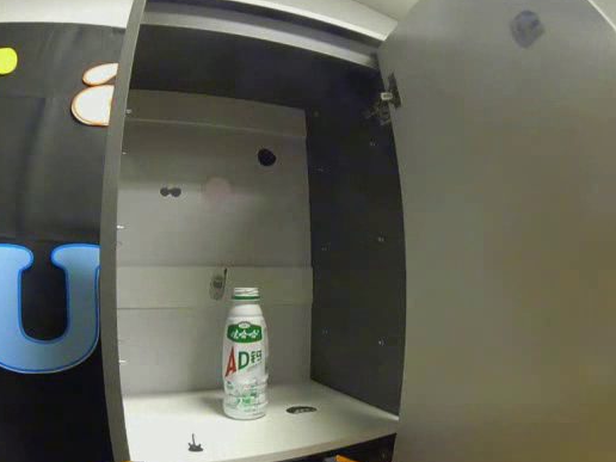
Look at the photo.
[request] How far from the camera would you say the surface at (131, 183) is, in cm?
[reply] 60.0
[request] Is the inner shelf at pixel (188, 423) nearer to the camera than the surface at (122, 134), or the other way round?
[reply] surface at (122, 134)
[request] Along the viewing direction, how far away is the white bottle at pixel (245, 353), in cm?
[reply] 48.4
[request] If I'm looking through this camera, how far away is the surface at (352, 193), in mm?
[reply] 620
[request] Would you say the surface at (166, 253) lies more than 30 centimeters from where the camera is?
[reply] yes
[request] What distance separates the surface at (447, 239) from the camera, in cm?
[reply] 43.2
